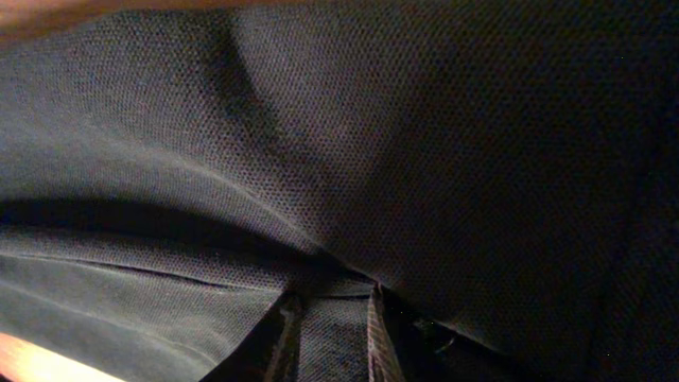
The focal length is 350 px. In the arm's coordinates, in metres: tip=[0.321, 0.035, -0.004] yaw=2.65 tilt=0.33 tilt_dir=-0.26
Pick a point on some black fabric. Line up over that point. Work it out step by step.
Black fabric: pixel (425, 144)
Going straight down, the gripper lands at: (335, 315)
Error right in the image ≈ 0.018 m
Error up in the image ≈ 0.051 m
Image right, in the arm's axes = (cos(yaw), sin(yaw)) = (cos(2.65), sin(2.65)) = (-0.882, 0.472)
Image up, in the arm's axes = (-sin(yaw), cos(yaw)) = (-0.472, -0.882)
Move = error right · image right + error up · image up = 0.018 · (-0.882, 0.472) + 0.051 · (-0.472, -0.882) = (-0.040, -0.036) m
Goal = tip + move = (0.321, 0.035) + (-0.040, -0.036) = (0.281, -0.001) m
Distance to move = √((-0.040)² + (-0.036)²) = 0.054 m
Lined up before the move (within 0.02 m)? 0.054 ≥ 0.02, so no
